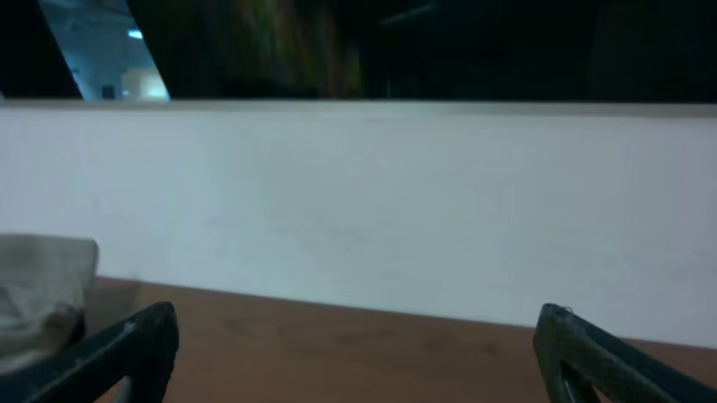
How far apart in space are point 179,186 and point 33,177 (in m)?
0.371

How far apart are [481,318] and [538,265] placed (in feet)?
0.441

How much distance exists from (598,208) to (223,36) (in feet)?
2.481

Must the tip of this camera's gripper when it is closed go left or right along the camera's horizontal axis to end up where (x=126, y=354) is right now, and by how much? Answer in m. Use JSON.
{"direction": "left", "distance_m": 0.047}

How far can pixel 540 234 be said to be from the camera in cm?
59.1

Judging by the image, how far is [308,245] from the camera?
68.2cm

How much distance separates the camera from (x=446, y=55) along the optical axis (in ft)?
2.093

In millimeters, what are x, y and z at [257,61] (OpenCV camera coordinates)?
(-197, -279, 727)

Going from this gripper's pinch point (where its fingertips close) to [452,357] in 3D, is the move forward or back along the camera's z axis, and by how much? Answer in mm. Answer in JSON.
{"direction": "forward", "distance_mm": 439}

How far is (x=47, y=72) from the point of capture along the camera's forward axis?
2.764 feet

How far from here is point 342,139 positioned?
2.067 feet

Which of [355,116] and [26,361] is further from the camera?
[355,116]

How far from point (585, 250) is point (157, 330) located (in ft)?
2.132

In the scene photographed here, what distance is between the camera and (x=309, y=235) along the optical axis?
67.8cm

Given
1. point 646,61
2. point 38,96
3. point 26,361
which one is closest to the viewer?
point 26,361

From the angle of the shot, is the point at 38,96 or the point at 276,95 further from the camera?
the point at 38,96

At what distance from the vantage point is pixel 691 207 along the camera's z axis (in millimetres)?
538

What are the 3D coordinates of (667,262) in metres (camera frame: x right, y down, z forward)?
(0.485, 0.097, 0.559)

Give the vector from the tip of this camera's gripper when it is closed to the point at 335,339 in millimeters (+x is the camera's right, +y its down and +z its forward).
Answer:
(-31, 186, 479)

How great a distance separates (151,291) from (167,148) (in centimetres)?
28.8

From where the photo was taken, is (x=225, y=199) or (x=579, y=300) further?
(x=225, y=199)

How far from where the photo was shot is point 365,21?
663 mm

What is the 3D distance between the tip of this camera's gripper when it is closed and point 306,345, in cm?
50.4

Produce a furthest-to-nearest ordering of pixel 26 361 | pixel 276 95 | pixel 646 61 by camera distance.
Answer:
pixel 276 95, pixel 646 61, pixel 26 361

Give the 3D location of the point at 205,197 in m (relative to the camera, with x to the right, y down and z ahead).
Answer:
(-0.293, -0.005, 0.709)

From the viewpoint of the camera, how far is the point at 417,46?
2.127ft

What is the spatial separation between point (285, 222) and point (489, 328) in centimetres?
40.4
